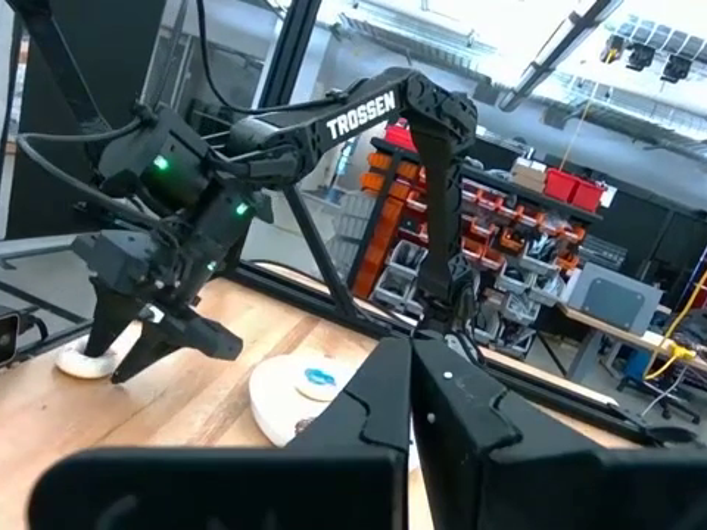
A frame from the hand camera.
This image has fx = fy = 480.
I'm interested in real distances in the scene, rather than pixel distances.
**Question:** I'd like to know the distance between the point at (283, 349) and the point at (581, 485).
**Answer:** Around 58.1 centimetres.

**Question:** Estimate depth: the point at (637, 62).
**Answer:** Around 362.2 centimetres.

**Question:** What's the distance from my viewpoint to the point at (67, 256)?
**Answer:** Around 266.1 centimetres.

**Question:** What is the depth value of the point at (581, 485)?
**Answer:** Around 3.6 centimetres.

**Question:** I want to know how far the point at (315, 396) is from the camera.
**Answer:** Around 49.2 centimetres.

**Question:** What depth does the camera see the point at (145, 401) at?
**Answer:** Around 41.1 centimetres.

